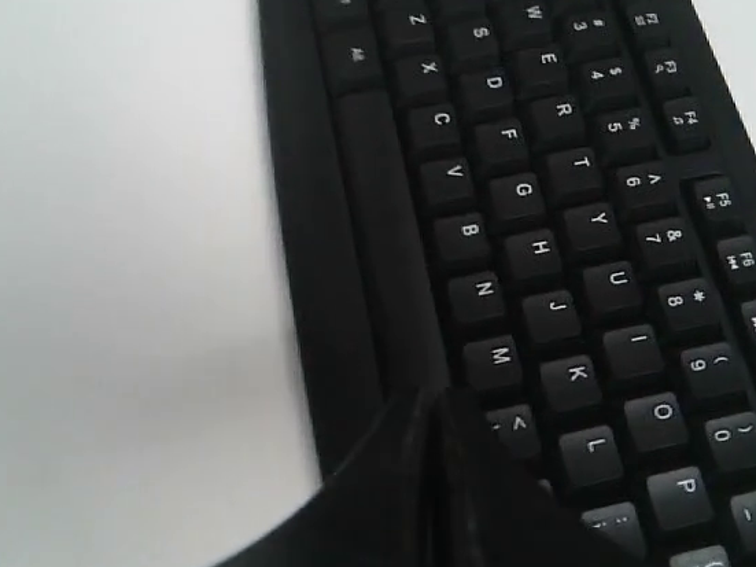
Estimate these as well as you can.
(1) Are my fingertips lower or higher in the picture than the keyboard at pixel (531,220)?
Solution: In the picture, the fingertips appear lower than the keyboard at pixel (531,220).
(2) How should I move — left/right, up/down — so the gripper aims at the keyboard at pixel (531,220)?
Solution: The end effector points straight at the keyboard at pixel (531,220) after shifting 3.2 cm right and 2.1 cm up.
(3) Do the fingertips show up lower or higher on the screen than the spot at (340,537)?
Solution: The fingertips are higher in the shot.
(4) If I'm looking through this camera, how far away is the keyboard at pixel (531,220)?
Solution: The keyboard at pixel (531,220) appears at a camera distance of 20.0 cm.
